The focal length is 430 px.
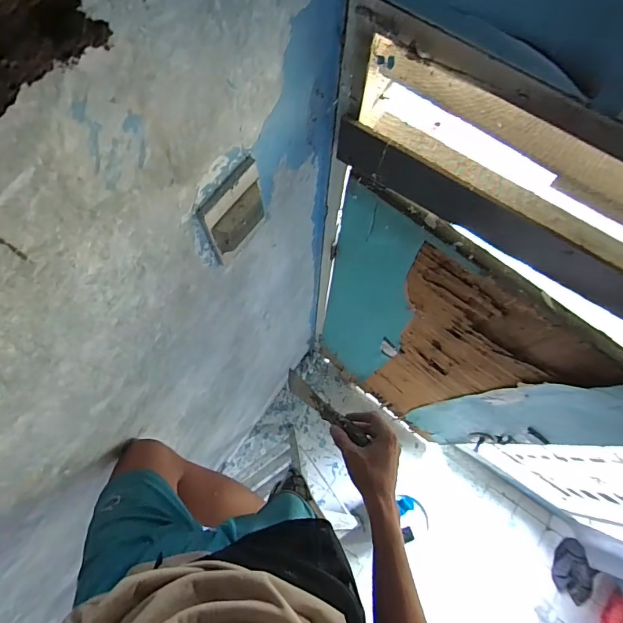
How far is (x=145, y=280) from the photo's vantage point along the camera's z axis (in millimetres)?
650

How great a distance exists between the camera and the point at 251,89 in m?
0.592

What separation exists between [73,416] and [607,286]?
114.6 cm

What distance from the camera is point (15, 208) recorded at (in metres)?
0.390

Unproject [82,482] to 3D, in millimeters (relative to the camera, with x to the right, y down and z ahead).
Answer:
(-471, 352, 893)

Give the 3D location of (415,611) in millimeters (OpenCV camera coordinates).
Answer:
(123, 357, 516)

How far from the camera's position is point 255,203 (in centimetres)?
75.0

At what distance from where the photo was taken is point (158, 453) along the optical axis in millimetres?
967

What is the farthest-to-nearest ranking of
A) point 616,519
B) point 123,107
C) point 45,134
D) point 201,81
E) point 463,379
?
1. point 616,519
2. point 463,379
3. point 201,81
4. point 123,107
5. point 45,134

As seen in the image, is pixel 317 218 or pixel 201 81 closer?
pixel 201 81

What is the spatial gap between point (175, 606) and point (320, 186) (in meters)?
0.920

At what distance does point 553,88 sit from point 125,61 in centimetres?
52.0

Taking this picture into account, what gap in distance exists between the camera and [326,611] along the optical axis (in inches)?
18.08

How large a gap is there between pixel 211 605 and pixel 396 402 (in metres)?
2.170

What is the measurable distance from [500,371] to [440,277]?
0.376 meters

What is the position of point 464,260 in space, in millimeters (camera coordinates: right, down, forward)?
(337, -111, 955)

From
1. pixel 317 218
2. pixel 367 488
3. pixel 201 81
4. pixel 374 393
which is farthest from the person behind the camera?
pixel 374 393

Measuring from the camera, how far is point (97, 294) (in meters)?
0.569

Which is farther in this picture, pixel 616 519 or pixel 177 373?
pixel 616 519

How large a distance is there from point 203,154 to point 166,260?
17.6 cm

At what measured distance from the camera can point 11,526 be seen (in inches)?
28.67

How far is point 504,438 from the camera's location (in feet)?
5.537
